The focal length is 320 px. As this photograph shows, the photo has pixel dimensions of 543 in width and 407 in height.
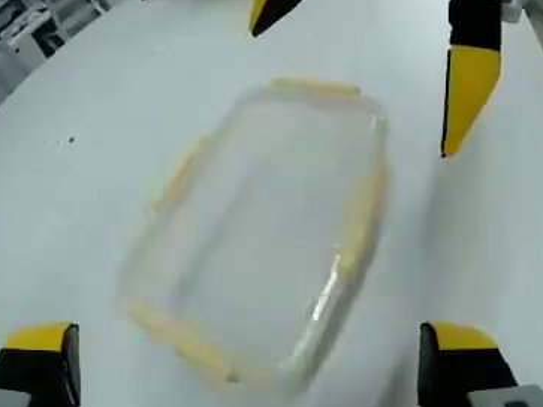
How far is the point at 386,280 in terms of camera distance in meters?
0.191

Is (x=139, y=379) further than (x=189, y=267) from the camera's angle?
No

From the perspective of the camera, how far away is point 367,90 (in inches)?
11.63

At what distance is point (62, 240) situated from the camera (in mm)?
275

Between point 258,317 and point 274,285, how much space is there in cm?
2.5

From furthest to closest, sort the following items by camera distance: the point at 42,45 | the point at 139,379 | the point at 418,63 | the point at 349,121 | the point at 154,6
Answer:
1. the point at 42,45
2. the point at 154,6
3. the point at 418,63
4. the point at 349,121
5. the point at 139,379

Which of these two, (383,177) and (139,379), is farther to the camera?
(383,177)

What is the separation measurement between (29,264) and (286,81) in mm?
353

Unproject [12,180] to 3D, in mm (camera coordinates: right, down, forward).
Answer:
(-404, -27, 373)

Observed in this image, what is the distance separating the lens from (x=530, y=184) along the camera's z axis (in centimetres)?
19.6

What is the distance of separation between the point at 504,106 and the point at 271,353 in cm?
30.7

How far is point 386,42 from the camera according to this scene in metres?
0.340

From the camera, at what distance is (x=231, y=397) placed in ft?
0.556

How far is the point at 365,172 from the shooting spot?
0.793ft

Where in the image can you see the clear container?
[264,244]

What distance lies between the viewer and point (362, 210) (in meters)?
0.224

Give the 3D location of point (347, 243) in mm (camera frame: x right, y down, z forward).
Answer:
(52, 28, 213)

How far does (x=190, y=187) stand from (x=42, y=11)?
126.23 inches
